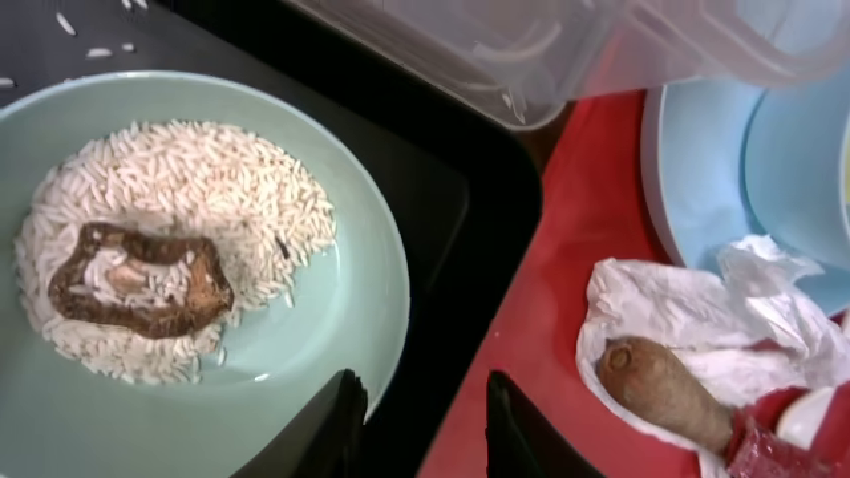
**How far from the tips of my gripper is the brown scrap located at <140, 278>? (Unit: metres)**
0.082 m.

**What's the camera depth reading for the black tray located at <452, 227>? (Unit: metres)**
0.178 m.

**Lateral offset direction of the black tray located at <452, 227> relative to the TCP: left or right?**
Right.

